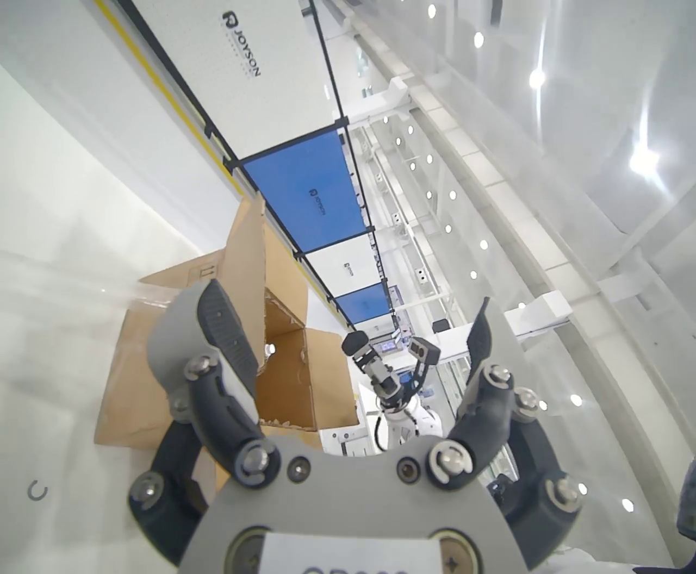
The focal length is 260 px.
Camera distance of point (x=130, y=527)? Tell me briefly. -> Roughly 0.28 meters from the viewpoint.
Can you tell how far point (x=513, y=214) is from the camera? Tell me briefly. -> Roughly 5.22 meters.
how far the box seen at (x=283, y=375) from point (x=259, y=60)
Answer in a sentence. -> It comes to 2.23 meters.
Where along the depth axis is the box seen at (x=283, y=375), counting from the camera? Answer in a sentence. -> I'd say 0.58 meters.
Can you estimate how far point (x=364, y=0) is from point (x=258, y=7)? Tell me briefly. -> roughly 8.56 meters
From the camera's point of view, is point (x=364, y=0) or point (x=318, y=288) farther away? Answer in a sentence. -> The more distant is point (x=364, y=0).
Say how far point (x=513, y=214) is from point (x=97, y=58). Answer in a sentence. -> They're about 6.09 meters apart.
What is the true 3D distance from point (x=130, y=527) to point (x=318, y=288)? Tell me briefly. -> Just about 3.98 meters.
